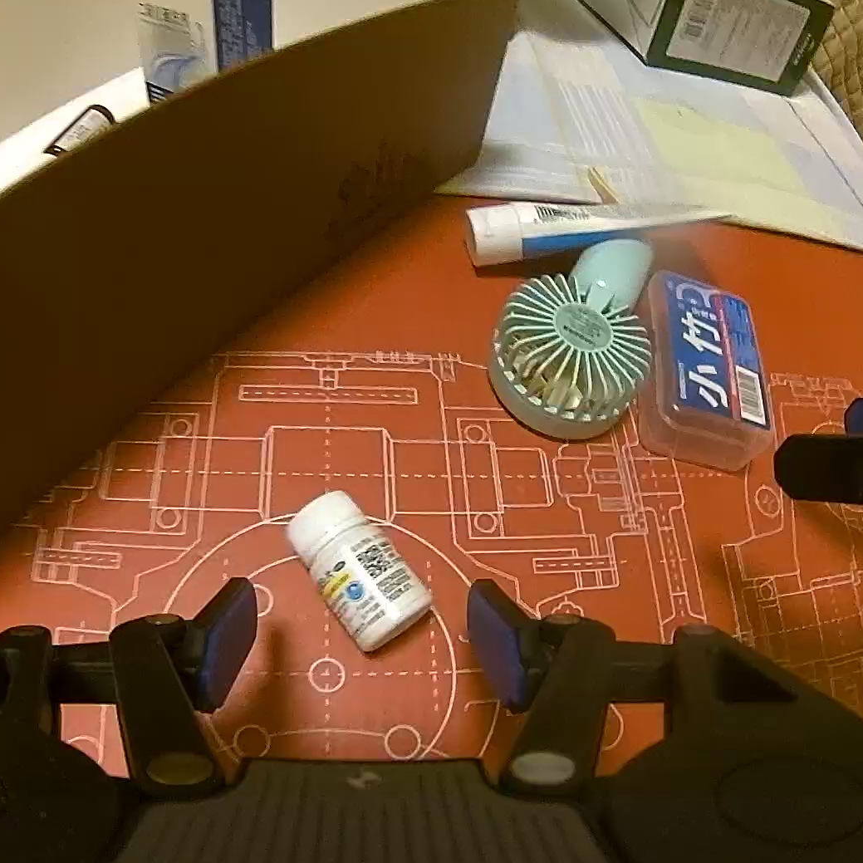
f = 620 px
<question>I'm about to grab the small white pill bottle. How wide is it? I need it in cm.</question>
<answer>about 2.6 centimetres</answer>
<question>Is the toothpaste tube located at (x=518, y=229) nearer to the camera than the small white pill bottle, or the other way round?</question>
<answer>the small white pill bottle</answer>
